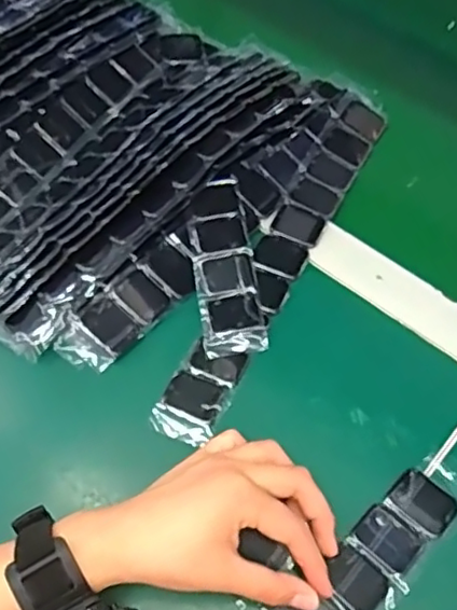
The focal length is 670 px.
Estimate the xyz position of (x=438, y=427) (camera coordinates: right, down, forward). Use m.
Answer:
(0.141, 0.082, 0.446)

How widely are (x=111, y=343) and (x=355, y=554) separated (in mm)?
214

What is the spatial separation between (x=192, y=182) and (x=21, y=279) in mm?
150

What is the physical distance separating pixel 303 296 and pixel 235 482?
17.6cm

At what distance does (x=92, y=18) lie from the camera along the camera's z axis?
61.2 centimetres

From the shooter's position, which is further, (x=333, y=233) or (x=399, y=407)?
(x=333, y=233)

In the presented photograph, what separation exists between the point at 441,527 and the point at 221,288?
0.220 meters

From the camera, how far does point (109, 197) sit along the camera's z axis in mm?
505

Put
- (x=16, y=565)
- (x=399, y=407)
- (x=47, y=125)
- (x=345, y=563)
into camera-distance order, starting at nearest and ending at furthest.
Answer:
(x=16, y=565)
(x=345, y=563)
(x=399, y=407)
(x=47, y=125)

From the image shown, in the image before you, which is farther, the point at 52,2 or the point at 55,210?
the point at 52,2

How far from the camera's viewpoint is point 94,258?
48.7cm

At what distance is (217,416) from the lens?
448mm

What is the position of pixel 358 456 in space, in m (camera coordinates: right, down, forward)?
(0.085, 0.100, 0.435)

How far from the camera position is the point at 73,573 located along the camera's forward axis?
34.7 centimetres

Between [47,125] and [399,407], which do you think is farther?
[47,125]

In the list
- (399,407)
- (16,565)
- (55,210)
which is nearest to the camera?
(16,565)

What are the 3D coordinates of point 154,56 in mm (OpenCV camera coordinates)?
(-68, -229, 626)

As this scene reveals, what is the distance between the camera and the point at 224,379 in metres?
0.461

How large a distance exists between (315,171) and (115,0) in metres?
0.255

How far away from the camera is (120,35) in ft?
1.983

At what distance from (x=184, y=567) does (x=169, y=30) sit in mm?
488

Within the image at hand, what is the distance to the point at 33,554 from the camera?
1.133ft

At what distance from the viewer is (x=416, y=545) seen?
0.405 m
